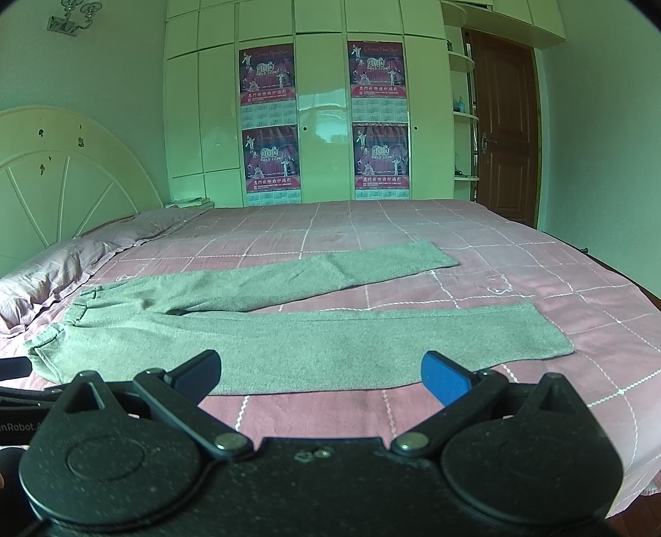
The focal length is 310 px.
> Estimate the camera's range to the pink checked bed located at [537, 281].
approximately 0.567 m
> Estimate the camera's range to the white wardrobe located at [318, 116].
approximately 1.911 m
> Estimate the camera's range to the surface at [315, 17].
approximately 1.592 m
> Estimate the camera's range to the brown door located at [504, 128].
approximately 2.248 m
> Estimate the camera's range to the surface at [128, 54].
approximately 1.250 m
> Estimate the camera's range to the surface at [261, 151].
approximately 2.005 m
